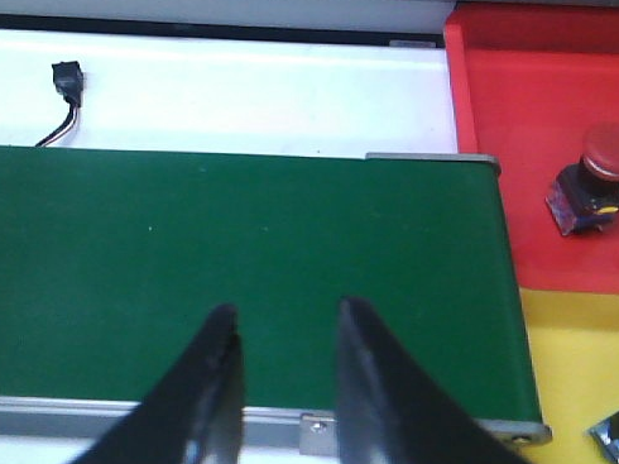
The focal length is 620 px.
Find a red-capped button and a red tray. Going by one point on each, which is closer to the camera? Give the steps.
Red-capped button: pixel (615, 152), depth ≈ 36.2 cm
Red tray: pixel (540, 72), depth ≈ 50.3 cm
Depths: 36.2 < 50.3
Answer: red-capped button
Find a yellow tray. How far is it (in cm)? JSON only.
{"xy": [599, 345], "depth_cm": 36.9}
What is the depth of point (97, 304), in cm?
31.6
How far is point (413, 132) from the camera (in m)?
0.469
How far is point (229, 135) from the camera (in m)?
0.468
